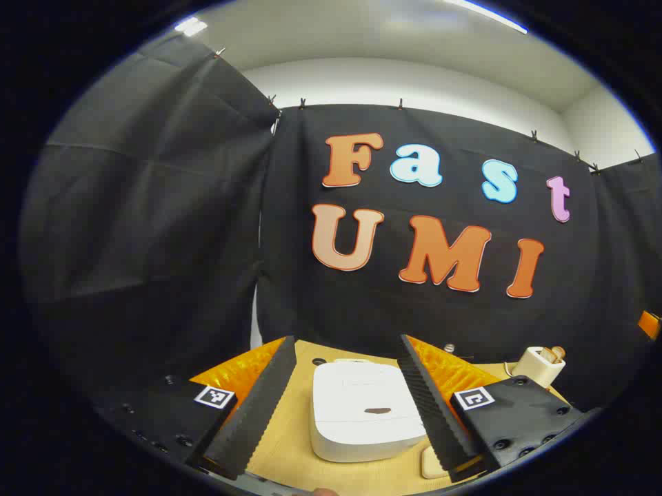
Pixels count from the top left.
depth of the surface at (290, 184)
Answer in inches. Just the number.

41.3

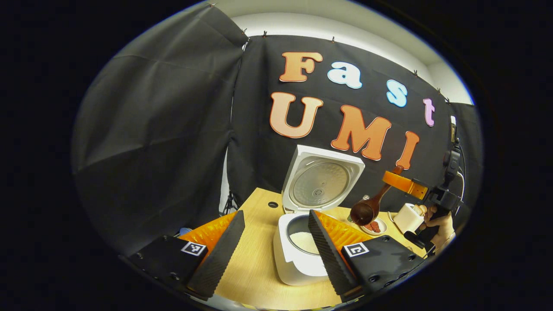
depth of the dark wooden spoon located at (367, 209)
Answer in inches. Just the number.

11.1

